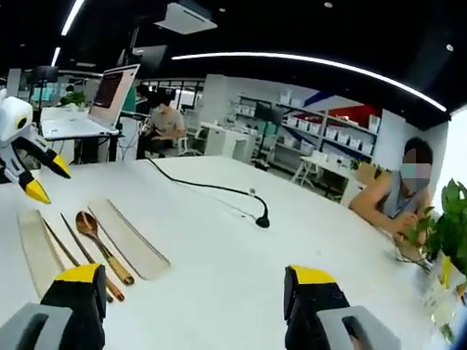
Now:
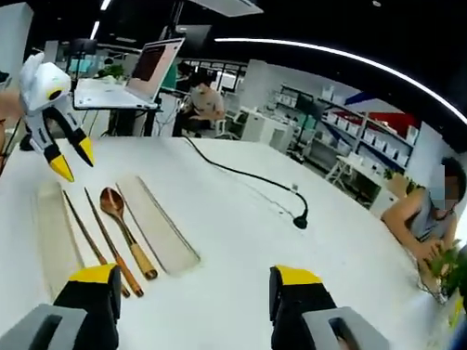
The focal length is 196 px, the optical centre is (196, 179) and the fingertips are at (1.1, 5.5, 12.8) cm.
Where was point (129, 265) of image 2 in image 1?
[108, 274]
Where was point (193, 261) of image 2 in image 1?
[165, 267]
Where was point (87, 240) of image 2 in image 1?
[69, 259]
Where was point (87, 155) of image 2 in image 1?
[63, 169]
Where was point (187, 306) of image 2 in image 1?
[164, 305]
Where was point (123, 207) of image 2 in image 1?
[97, 227]
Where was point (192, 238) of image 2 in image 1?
[162, 247]
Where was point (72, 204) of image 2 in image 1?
[52, 229]
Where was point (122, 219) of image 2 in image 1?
[97, 237]
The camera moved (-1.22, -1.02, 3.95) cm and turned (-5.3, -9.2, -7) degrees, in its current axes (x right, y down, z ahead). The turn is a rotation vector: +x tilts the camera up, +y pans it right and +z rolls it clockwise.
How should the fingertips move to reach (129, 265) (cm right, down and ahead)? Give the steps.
Same point in image 1: (108, 274)
Lens distortion: too large to triangulate
Estimated depth: about 22.3 cm
Right of the camera: about -8.6 cm
Down from the camera: about 11.0 cm
Offset = (right, down, depth) - fingertips = (-8.6, 11.0, 22.3) - (1.1, 5.5, 12.8) = (-9.7, 5.5, 9.5) cm
Between the fingers? no
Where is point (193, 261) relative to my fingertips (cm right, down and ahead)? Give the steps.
Same point in image 1: (165, 267)
Lens distortion: too large to triangulate
Estimated depth: about 25.8 cm
Right of the camera: about -0.4 cm
Down from the camera: about 11.5 cm
Offset = (right, down, depth) - fingertips = (-0.4, 11.5, 25.8) - (1.1, 5.5, 12.8) = (-1.5, 6.0, 13.0) cm
Between the fingers? no
